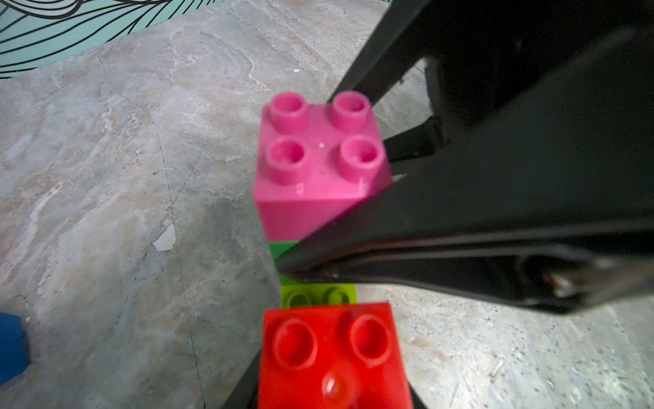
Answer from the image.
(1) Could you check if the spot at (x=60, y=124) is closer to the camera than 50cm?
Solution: Yes
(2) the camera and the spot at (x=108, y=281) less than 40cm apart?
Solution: Yes
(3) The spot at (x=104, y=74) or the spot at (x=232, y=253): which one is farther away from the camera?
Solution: The spot at (x=104, y=74)
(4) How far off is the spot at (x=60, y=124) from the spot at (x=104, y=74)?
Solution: 8.9cm
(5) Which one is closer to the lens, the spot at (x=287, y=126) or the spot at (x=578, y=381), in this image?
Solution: The spot at (x=287, y=126)
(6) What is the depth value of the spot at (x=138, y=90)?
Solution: 26.0cm
